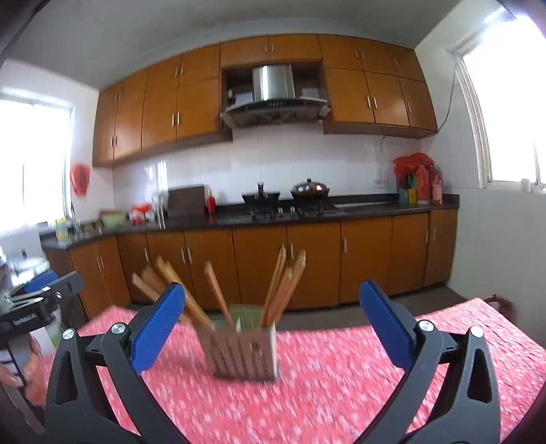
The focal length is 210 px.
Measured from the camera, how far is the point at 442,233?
1.355m

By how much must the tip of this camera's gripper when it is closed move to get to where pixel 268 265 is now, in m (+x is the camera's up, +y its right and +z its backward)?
(-0.276, -0.031, -1.359)

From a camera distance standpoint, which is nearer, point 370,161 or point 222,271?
point 222,271

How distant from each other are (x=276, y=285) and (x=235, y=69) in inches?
76.69

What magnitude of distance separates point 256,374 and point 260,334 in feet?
0.366

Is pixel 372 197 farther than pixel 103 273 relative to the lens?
Yes

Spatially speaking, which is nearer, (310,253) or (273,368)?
(273,368)

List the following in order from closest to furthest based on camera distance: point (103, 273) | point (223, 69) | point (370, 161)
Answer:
point (103, 273) → point (223, 69) → point (370, 161)

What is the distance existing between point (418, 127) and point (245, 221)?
1746mm

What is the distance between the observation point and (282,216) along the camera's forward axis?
1.499 meters

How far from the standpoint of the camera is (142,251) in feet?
5.053

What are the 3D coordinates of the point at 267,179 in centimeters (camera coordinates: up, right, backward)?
(40.0, -4.6, -195.9)

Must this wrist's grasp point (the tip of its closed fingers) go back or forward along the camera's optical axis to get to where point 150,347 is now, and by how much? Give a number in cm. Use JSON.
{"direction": "back", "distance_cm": 6.3}

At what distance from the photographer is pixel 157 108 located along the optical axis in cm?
154.7

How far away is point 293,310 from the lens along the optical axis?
5.211 feet

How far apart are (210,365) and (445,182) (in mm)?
2202

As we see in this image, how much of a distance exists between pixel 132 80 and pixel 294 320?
2.820m

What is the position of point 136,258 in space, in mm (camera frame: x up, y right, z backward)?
(-316, -1197, -1557)

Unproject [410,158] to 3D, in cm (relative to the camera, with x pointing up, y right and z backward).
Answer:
(62.3, 136.4, -169.2)

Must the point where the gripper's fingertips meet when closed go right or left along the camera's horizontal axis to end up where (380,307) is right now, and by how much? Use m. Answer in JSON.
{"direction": "right", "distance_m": 0.049}

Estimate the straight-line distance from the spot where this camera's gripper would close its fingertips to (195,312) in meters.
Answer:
0.217

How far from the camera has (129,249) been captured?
1551 mm

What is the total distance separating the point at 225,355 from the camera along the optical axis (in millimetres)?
302

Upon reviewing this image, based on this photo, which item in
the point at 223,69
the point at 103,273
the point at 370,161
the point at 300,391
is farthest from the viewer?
the point at 370,161

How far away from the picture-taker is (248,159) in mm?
1946

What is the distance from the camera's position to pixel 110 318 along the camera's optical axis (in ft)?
1.544

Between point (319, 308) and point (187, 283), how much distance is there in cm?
107.3
